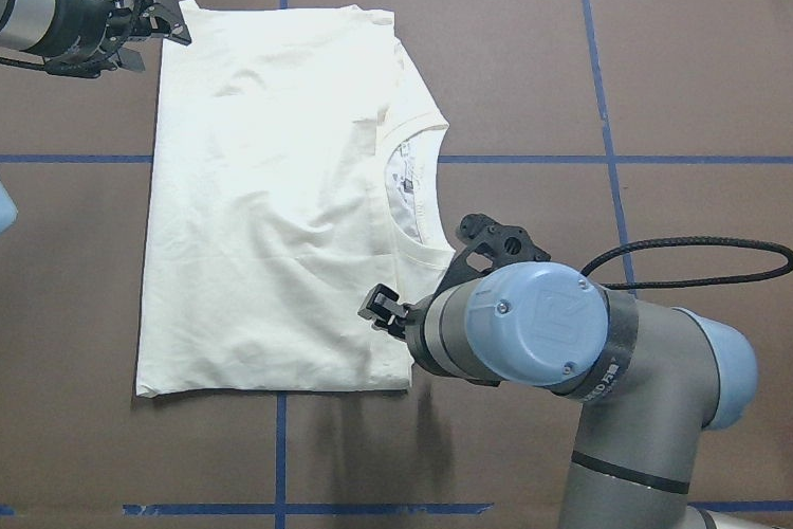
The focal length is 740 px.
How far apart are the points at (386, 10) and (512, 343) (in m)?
0.634
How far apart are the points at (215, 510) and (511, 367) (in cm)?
41.5
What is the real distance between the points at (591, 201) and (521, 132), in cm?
11.9
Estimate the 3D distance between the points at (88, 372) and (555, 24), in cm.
73.1
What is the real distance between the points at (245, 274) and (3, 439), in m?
0.309
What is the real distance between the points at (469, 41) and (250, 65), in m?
0.290
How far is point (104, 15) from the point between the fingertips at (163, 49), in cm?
13.3
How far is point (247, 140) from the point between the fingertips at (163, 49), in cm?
16.6
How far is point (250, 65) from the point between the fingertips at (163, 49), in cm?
17.7
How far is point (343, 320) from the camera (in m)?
0.814
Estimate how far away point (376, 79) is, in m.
0.903
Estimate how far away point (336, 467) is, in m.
0.768
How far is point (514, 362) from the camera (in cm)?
45.3
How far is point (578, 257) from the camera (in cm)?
85.9
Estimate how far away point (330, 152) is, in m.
0.888
